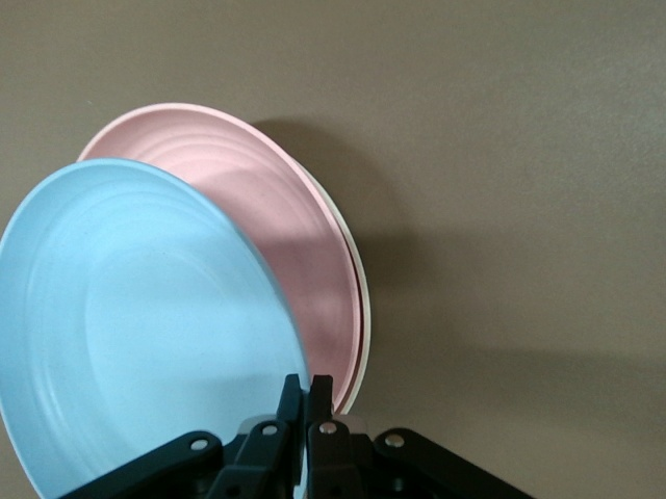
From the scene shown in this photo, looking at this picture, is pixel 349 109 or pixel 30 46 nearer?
pixel 349 109

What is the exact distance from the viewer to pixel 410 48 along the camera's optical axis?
19.9 cm

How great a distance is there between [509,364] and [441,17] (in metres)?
0.173

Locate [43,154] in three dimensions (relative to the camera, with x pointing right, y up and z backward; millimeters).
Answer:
(-225, 75, -307)

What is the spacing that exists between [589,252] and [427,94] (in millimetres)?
106

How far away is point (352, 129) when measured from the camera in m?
0.215

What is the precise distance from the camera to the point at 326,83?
21.8 centimetres

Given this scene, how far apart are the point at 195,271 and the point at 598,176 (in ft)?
0.606

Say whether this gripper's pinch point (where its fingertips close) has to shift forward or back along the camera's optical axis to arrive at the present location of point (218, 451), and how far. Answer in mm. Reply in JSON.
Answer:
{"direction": "back", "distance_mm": 55}

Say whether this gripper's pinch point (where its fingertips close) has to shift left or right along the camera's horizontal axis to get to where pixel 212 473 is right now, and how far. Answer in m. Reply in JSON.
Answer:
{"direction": "left", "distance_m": 0.022}

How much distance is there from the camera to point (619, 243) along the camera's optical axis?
0.176 m

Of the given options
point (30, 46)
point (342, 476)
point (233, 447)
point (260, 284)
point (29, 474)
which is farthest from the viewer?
point (30, 46)

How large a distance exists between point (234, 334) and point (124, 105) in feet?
0.626

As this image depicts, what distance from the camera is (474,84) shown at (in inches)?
7.49

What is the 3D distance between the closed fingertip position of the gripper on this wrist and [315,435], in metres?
0.052

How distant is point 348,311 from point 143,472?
0.402ft

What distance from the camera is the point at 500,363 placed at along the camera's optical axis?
0.202 metres

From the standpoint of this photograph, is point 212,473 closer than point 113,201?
Yes

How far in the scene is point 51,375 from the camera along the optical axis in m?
0.210

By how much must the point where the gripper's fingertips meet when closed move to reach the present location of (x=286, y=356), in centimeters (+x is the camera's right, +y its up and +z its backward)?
(-1.0, 1.6, -0.4)

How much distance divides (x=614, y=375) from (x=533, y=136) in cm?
11.6

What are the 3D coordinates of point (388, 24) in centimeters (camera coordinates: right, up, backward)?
(2.7, 11.4, -20.2)

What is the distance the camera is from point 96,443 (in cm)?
21.0

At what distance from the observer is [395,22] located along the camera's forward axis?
0.657 feet

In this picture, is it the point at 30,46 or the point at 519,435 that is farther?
the point at 30,46

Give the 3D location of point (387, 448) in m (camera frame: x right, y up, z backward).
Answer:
(0.014, -0.052, -0.106)

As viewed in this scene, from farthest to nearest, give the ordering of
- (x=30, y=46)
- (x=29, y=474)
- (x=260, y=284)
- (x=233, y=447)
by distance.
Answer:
(x=30, y=46) > (x=29, y=474) > (x=260, y=284) > (x=233, y=447)
